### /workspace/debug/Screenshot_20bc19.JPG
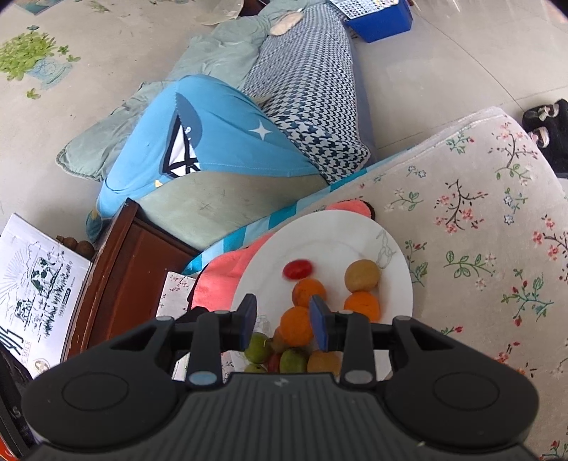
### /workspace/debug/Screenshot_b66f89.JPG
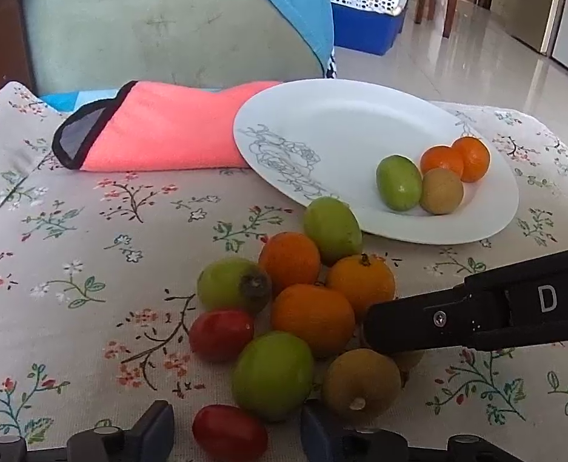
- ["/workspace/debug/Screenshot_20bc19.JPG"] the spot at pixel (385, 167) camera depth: 0.282 m
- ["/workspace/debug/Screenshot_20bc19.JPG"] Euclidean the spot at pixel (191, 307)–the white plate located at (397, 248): 0.285 m
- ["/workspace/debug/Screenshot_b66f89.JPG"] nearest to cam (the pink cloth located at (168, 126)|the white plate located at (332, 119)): the pink cloth
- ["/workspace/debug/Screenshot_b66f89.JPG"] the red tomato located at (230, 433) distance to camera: 0.141 m
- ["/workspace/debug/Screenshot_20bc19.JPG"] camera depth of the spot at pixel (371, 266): 0.201 m
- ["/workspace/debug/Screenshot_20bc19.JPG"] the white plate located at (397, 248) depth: 0.203 m
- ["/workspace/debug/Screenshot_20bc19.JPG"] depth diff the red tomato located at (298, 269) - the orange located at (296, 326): 0.062 m
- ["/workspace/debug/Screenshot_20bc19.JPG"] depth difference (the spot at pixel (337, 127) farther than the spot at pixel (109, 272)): 0.084 m
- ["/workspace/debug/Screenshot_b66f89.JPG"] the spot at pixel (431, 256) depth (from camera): 0.243 m
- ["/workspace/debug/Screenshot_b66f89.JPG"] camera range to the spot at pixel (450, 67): 1.806 m
